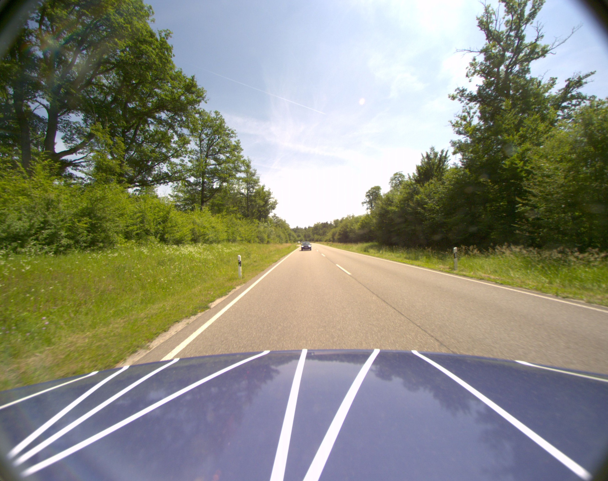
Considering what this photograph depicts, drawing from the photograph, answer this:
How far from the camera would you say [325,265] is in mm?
13904

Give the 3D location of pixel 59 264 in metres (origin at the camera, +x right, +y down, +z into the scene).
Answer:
(-8.11, 0.72, 7.04)

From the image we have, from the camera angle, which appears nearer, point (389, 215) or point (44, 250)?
point (44, 250)

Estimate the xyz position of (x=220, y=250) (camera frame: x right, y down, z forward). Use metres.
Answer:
(-7.37, 0.68, 18.58)

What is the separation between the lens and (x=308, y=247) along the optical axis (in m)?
37.9

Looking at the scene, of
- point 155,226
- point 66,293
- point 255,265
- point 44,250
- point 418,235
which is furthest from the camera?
point 418,235

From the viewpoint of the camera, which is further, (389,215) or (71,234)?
(389,215)

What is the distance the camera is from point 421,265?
12.7 m

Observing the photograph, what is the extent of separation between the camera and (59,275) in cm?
644

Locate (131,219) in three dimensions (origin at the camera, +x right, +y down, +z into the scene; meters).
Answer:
(-10.14, -1.37, 12.46)

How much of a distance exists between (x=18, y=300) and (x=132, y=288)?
2627 mm

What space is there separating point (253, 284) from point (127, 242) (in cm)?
879

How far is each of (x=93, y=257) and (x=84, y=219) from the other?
2.30m

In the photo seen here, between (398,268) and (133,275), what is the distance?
1228cm

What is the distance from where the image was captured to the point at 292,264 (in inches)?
623

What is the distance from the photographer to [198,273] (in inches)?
466

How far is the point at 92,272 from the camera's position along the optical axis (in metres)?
7.36

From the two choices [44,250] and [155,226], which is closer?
[44,250]

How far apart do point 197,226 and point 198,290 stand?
12.6m

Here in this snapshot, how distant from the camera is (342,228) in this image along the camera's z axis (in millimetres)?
70469

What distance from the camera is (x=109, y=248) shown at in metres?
10.4

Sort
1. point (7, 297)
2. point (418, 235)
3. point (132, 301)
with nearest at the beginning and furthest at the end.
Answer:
point (7, 297), point (132, 301), point (418, 235)

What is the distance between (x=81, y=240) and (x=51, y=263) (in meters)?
2.68
